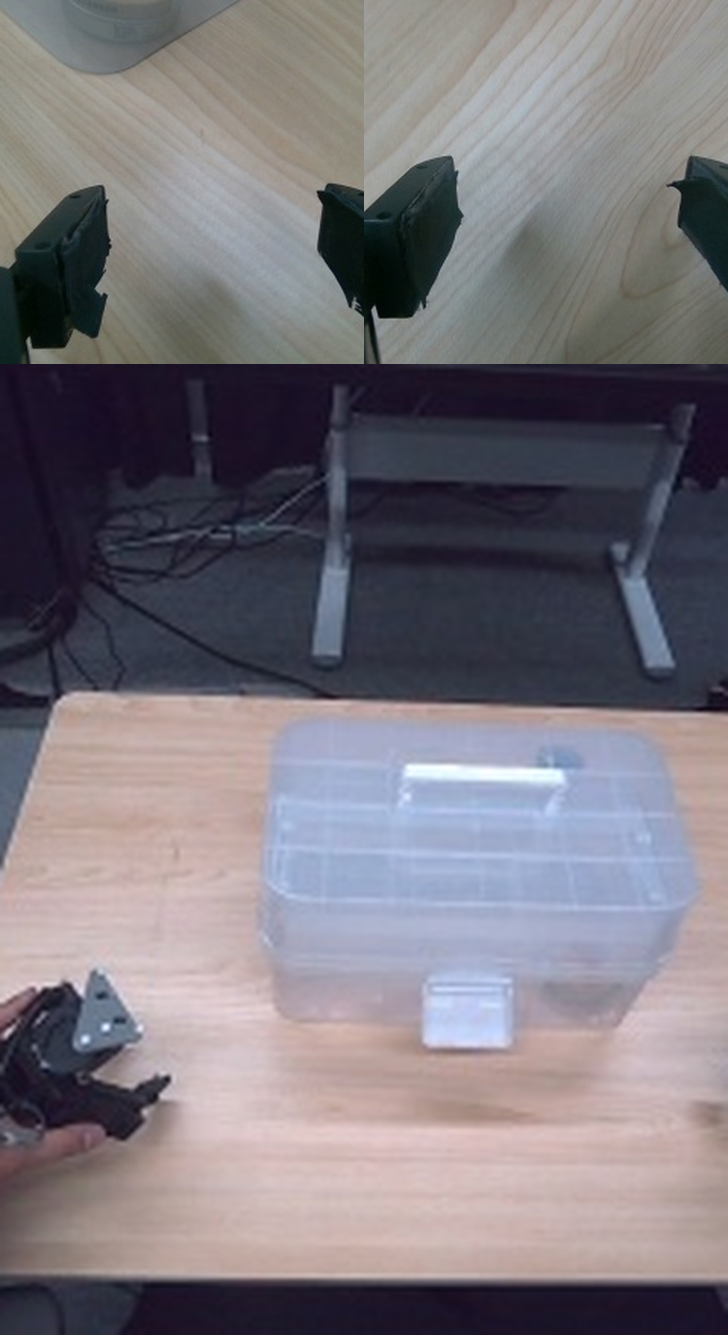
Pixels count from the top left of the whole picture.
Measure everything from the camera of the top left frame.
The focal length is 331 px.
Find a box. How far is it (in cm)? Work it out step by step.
Location: (117, 29)
Edge pixels: (72, 21), (175, 21)
Size in the image = 175 - 72 = 103 px
True size ~ 5.8 cm
Distance from the camera = focal length * true size / size in the image = 331 * 5.8 / 103 = 18.6 cm
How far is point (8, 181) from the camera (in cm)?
13.7
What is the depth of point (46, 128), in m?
0.150
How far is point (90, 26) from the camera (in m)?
0.179
